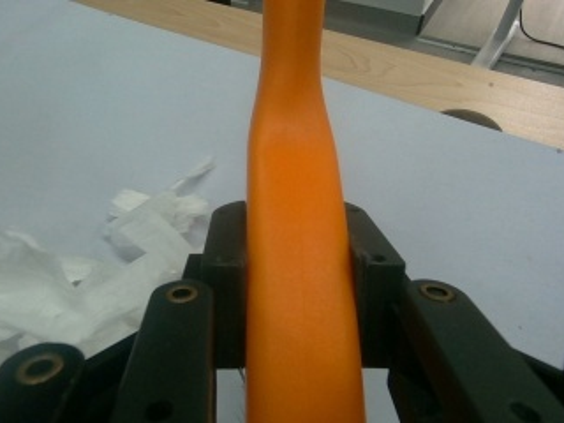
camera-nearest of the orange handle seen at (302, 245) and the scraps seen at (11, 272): orange handle
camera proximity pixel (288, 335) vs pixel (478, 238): pixel (288, 335)
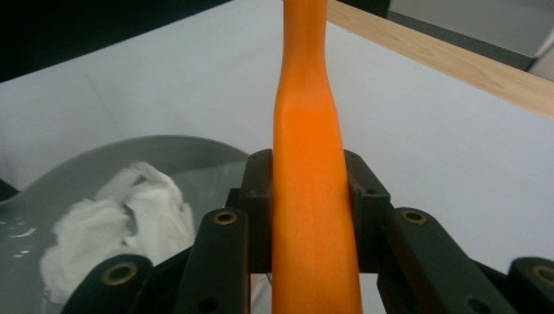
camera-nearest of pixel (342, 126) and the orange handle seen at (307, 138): orange handle seen at (307, 138)
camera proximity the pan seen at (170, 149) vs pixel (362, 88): pan seen at (170, 149)
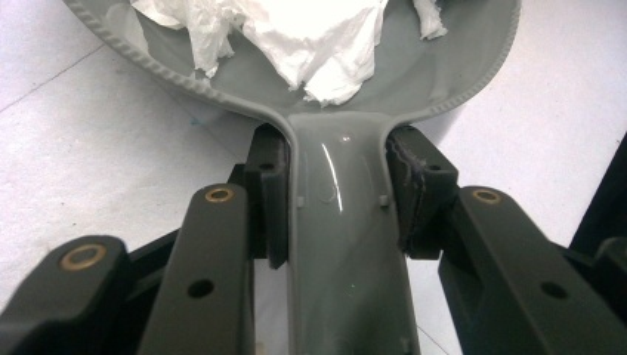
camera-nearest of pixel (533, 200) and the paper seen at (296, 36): paper seen at (296, 36)
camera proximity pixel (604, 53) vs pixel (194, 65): pixel (194, 65)
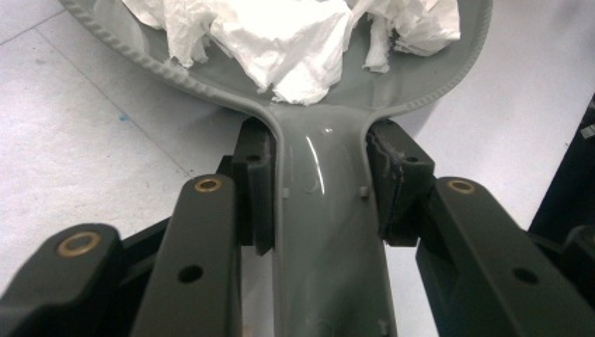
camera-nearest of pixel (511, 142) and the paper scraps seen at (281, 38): paper scraps seen at (281, 38)
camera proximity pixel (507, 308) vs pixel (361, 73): pixel (507, 308)
